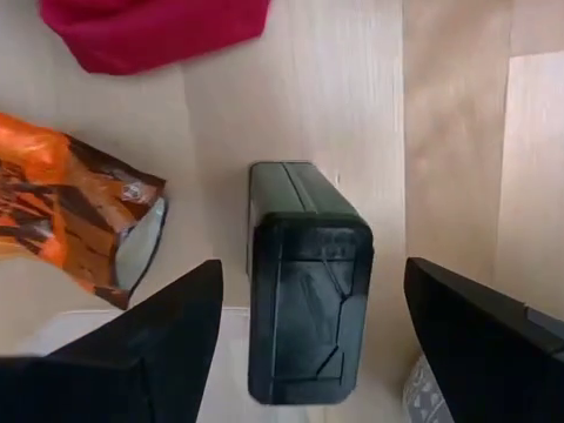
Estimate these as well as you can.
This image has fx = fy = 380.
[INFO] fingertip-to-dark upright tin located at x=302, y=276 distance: 0.013 meters
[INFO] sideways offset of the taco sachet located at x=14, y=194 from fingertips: left: 0.115 meters
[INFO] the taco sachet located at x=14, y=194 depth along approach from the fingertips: 0.046 meters
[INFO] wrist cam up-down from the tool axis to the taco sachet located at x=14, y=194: up: 0.009 meters
